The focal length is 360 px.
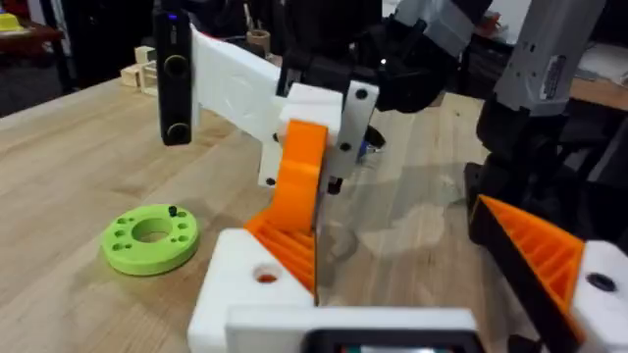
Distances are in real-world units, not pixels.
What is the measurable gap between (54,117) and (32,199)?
0.741 ft

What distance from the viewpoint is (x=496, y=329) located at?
0.334 meters

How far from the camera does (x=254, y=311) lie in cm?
10.6

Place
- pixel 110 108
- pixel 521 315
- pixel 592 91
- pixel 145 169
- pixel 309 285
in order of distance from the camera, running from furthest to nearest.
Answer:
pixel 592 91, pixel 110 108, pixel 145 169, pixel 521 315, pixel 309 285

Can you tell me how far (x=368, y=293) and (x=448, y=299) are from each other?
8.2cm

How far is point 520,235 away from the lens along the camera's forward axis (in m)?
0.168

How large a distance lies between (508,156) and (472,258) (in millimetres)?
125

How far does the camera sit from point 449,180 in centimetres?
54.9

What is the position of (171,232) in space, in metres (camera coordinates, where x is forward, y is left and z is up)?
(0.358, 0.140, -0.053)

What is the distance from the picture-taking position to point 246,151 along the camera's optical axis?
55.1 centimetres

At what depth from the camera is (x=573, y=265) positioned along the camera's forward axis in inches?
5.86

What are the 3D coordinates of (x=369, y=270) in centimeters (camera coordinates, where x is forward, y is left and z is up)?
(37.7, -6.1, -9.5)

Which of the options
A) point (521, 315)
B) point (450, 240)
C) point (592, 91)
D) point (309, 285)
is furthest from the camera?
point (592, 91)

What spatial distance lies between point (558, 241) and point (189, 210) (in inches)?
14.34

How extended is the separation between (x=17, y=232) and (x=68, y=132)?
0.729ft

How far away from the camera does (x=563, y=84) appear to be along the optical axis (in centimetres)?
37.4

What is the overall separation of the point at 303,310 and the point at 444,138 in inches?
24.90

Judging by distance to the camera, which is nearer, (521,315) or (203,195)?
(521,315)

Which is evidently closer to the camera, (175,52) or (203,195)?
(175,52)

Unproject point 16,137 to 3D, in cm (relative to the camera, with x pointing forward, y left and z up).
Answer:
(50.8, 41.9, 6.0)

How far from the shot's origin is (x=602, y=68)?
1.318 m

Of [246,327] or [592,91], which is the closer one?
[246,327]

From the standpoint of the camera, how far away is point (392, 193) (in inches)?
19.75
